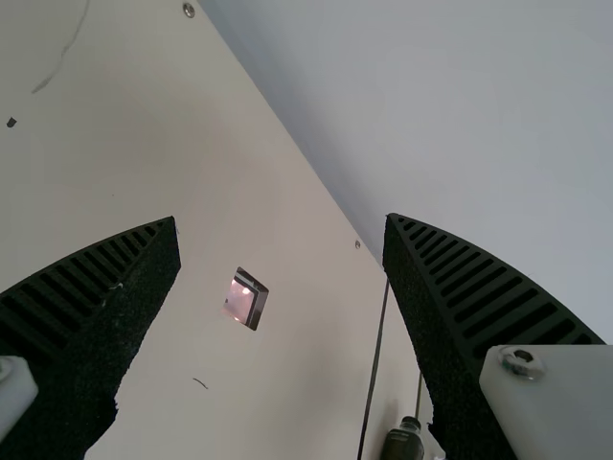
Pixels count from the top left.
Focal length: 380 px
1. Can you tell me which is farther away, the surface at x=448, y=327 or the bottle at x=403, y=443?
bottle at x=403, y=443
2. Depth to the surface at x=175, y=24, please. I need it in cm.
33.3
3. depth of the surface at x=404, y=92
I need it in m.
0.428
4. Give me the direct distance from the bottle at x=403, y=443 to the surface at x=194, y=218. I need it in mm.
543
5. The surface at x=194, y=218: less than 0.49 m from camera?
yes
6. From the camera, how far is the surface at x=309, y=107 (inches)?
18.6
